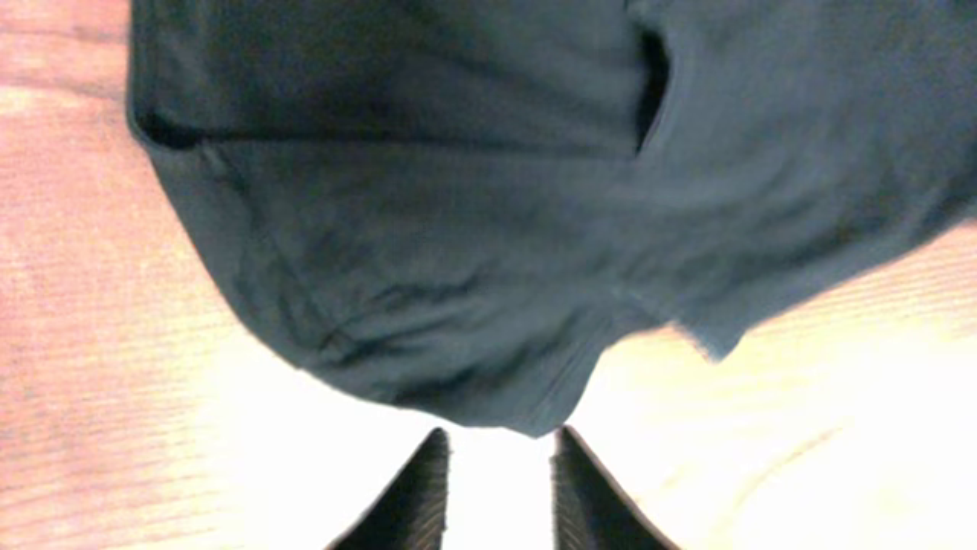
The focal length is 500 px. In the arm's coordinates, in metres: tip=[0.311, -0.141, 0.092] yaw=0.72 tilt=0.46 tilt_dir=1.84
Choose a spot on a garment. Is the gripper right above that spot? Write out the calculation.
Garment: pixel (486, 184)
Going straight down, the gripper lands at: (434, 349)
Error right in the picture ~ 0.020 m
Error up in the picture ~ 0.065 m
Picture right, in the arm's axes = (cos(yaw), sin(yaw)) = (cos(0.72), sin(0.72)) = (0.752, 0.659)
Picture up, in the arm's axes = (-sin(yaw), cos(yaw)) = (-0.659, 0.752)
Move = error right * picture right + error up * picture up = 0.020 * (0.752, 0.659) + 0.065 * (-0.659, 0.752) = (-0.028, 0.062) m
Target = tip + move = (0.311, -0.141) + (-0.028, 0.062) = (0.283, -0.079) m
Distance to move = sqrt((-0.028)**2 + 0.062**2) = 0.068 m
Lined up (within 0.02 m)? 0.068 >= 0.02, so no
